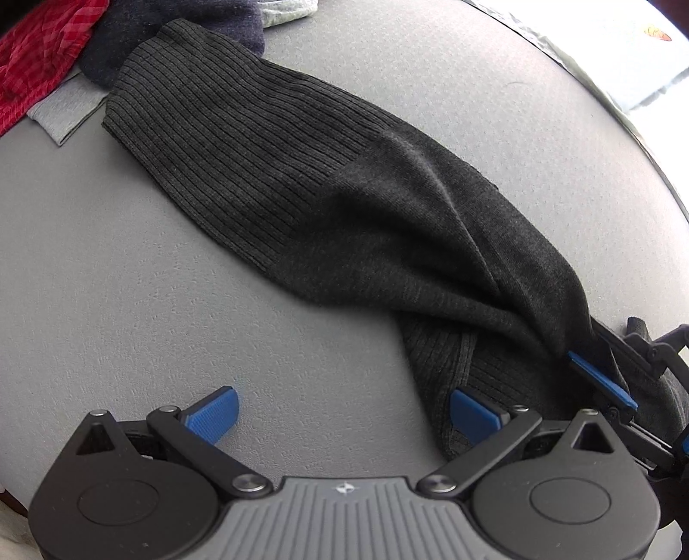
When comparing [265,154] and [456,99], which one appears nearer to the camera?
[265,154]

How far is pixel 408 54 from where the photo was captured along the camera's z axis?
206 millimetres

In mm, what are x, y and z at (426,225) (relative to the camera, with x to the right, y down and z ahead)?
(38, -41, 140)

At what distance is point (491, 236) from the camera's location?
14.6 cm

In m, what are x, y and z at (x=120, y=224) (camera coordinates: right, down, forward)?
(-0.129, -0.052, 0.148)

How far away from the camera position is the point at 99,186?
0.486 ft

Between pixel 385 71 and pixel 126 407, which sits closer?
pixel 126 407

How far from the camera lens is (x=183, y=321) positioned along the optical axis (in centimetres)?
14.9

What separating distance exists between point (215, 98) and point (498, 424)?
8.71 inches

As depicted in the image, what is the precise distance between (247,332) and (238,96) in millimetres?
143

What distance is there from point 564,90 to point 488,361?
367mm

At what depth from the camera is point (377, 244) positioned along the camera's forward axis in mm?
151

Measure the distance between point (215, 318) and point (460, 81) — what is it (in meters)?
0.267

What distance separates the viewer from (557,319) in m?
0.148

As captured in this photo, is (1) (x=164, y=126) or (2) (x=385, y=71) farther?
(2) (x=385, y=71)

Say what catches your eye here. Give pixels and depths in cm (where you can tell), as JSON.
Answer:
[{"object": "red checked garment", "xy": [38, 56]}, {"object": "dark grey knit sweater", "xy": [387, 215], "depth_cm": 14.3}, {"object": "grey bench", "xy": [128, 280], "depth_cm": 14.6}, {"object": "light grey cloth", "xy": [64, 112]}, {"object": "navy garment", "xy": [172, 26]}]

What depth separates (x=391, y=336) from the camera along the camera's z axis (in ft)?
0.546

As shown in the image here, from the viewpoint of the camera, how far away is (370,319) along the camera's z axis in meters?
0.166
